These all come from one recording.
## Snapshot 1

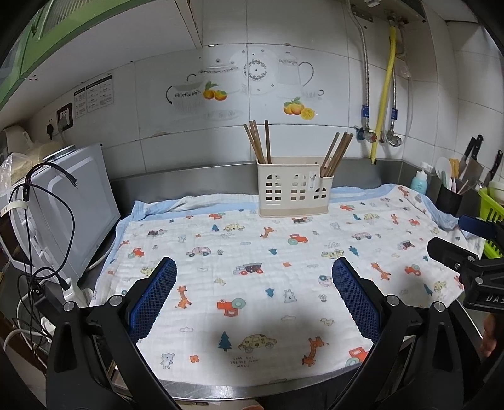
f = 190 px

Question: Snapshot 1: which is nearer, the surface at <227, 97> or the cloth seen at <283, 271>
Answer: the cloth seen at <283, 271>

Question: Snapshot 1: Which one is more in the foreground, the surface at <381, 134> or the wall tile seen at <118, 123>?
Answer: the wall tile seen at <118, 123>

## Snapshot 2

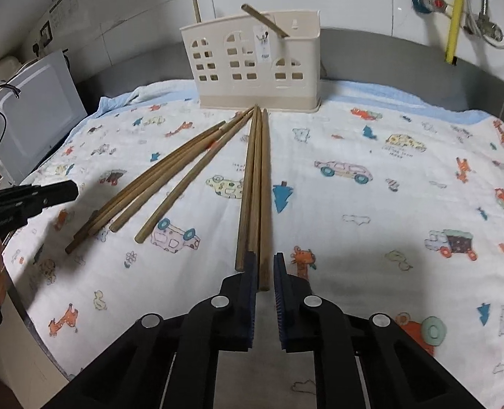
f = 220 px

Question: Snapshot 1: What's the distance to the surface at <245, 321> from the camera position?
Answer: roughly 25.3 centimetres

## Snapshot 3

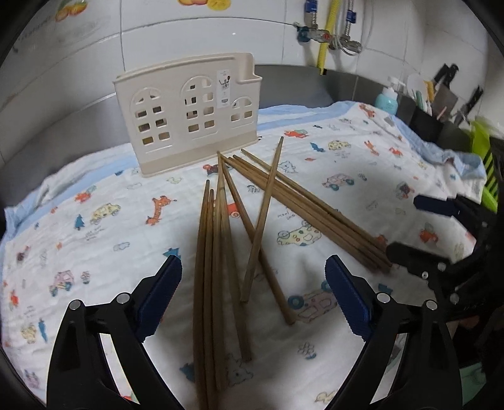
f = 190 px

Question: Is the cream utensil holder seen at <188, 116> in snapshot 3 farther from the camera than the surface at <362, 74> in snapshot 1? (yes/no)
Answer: no

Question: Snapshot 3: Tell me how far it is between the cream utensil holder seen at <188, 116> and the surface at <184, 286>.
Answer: roughly 19.0 centimetres

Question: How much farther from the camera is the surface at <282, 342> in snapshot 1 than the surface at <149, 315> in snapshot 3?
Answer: 15.3 centimetres

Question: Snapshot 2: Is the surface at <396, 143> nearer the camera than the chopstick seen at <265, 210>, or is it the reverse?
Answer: the chopstick seen at <265, 210>

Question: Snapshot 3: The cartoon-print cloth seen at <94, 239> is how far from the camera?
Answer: roughly 16.6 centimetres

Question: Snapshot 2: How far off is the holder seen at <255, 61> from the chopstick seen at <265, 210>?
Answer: roughly 20.4 centimetres

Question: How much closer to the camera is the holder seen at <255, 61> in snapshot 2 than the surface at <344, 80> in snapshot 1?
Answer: 23.5 centimetres

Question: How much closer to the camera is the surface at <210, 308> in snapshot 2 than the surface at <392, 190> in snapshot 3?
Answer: 16.7 centimetres

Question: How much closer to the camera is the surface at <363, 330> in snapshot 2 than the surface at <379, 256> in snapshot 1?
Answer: 28.2 centimetres

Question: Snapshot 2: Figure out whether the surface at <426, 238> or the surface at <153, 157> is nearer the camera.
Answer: the surface at <426, 238>

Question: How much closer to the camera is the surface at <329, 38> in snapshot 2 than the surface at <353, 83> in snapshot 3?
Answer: 19.3 centimetres

